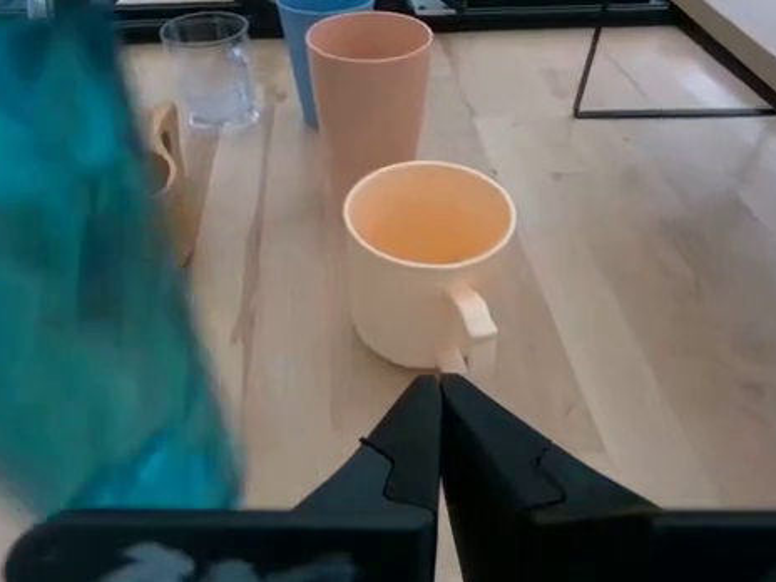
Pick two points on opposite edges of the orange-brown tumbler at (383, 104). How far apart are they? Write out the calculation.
True span ≈ 6.5 cm
Opposite edges: (318, 109), (423, 102)
Apparent span = √((423 − 318)² + (109 − 102)²) = 105 px
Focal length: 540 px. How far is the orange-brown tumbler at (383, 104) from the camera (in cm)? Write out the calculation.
Distance = focal length × true span ÷ apparent span = 540 × 6.5 ÷ 105 = 33.4 cm
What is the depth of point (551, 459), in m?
0.07
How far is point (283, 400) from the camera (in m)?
0.30
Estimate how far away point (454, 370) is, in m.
0.29
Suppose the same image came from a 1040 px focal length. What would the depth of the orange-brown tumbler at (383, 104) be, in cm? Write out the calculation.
Distance = focal length × true span ÷ apparent span = 1040 × 6.5 ÷ 105 = 64.4 cm
